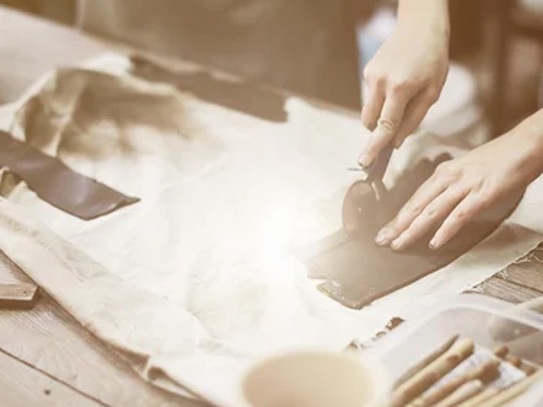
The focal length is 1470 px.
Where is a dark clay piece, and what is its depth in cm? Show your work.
Location: (389, 266)
Edges: (317, 278), (517, 199)
Apparent size = √((517 - 317)² + (278 - 199)²) = 215 px
Physical size ≈ 21.7 cm
Distance = focal length × physical size / apparent size = 1470 × 21.7 / 215 = 148.4 cm
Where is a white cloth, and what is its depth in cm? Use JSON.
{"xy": [203, 223], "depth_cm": 158.5}
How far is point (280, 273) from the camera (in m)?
1.478
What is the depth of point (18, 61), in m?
2.023
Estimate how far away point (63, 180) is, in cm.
167.6
